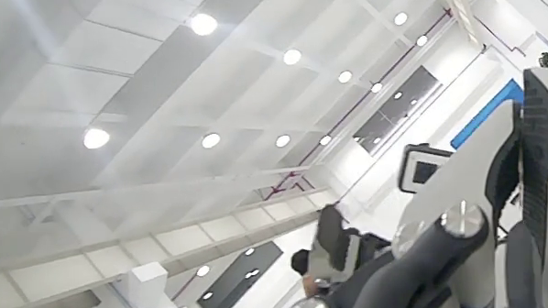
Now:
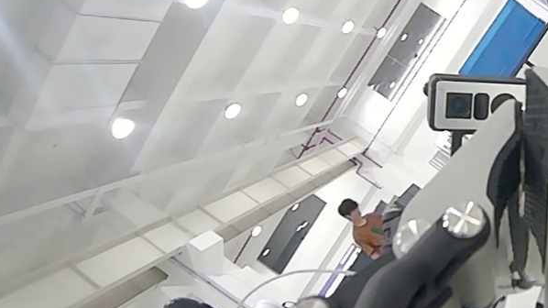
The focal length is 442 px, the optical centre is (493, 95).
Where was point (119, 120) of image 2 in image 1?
[95, 130]
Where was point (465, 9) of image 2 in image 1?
[462, 78]
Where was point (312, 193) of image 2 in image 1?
[270, 240]
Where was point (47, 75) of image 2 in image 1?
[39, 71]
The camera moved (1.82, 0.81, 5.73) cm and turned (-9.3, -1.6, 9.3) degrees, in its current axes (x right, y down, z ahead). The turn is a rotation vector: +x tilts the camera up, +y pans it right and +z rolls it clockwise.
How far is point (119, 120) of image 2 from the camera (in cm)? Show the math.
Same point in image 1: (95, 130)
Lens distortion: too large to triangulate
Depth by eye ≈ 433.3 cm
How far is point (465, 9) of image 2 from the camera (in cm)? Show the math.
Same point in image 1: (462, 78)
Lens distortion: small
Corrected for the turn = (462, 78) rotated by (9.3, 1.6, -9.3) degrees = (466, 10)
Disparity in x = 466 − 465 = 1 px, too small to triangulate
Depth by eye ≈ 712.4 cm
